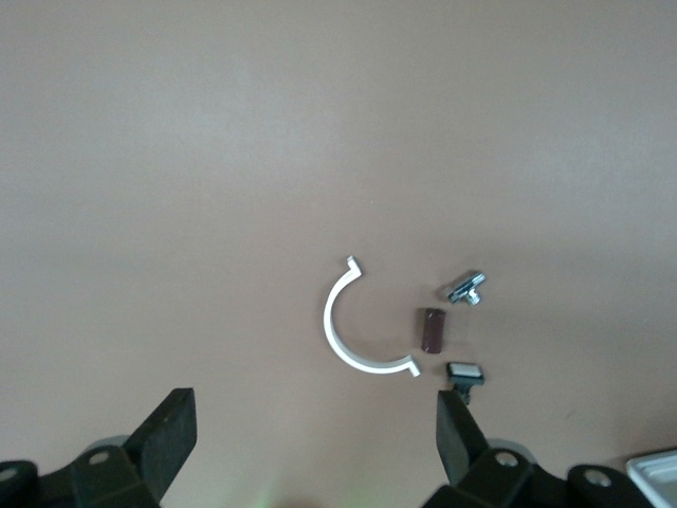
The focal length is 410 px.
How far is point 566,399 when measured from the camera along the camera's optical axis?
614 millimetres

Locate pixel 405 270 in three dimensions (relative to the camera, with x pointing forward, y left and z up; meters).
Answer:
(0.594, -0.092, -0.017)

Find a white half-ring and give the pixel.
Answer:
[329, 324]

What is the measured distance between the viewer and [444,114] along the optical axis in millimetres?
551

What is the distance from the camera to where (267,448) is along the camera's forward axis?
2.171ft

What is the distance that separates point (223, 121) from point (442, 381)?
497 mm

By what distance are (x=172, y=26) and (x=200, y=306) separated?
39.5 centimetres

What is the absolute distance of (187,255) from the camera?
61.1 cm

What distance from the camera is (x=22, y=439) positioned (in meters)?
0.69

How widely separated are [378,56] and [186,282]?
0.42 meters

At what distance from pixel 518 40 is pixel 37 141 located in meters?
0.69

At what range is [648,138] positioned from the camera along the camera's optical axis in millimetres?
540

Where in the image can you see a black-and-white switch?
(465,372)

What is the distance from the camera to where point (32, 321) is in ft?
2.12

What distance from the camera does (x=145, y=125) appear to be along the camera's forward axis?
0.58m

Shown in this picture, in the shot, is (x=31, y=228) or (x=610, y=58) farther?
(x=31, y=228)

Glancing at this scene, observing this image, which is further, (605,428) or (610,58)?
(605,428)

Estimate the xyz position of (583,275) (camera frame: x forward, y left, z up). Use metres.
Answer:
(0.579, -0.343, -0.024)

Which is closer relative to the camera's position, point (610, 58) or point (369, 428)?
point (610, 58)
